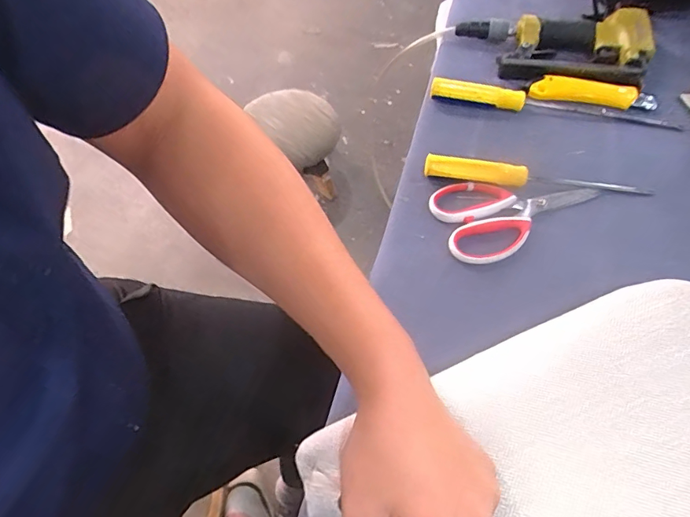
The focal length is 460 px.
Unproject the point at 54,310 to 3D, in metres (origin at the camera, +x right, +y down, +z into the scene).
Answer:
(-0.166, 0.030, 0.267)

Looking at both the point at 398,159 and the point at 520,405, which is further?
the point at 398,159

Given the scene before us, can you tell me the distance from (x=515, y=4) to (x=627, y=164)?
39.4 cm

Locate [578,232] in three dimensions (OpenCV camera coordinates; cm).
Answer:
(24.7, -2.8, 47.4)

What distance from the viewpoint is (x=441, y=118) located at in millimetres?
588

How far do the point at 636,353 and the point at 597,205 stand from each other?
8.20 inches

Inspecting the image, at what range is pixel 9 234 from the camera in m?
0.219

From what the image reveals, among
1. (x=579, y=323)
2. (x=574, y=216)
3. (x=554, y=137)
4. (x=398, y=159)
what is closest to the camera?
(x=579, y=323)

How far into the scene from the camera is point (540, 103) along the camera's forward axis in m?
0.574

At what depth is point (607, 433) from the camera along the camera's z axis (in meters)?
0.319

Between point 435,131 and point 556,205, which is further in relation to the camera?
point 435,131

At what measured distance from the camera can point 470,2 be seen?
754mm

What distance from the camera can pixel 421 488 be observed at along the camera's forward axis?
10.23 inches

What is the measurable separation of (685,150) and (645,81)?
4.16 inches

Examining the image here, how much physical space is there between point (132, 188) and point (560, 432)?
4.636 ft

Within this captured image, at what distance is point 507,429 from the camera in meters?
0.328

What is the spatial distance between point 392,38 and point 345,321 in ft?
6.861

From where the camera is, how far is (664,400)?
0.325 m

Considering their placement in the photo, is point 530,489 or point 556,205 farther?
point 556,205

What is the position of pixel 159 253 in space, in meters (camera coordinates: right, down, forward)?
(-0.585, -0.017, 1.463)

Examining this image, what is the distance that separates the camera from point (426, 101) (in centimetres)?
59.6

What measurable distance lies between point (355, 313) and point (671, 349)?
25.1 cm

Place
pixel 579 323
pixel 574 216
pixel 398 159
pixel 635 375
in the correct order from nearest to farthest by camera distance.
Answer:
pixel 635 375, pixel 579 323, pixel 574 216, pixel 398 159
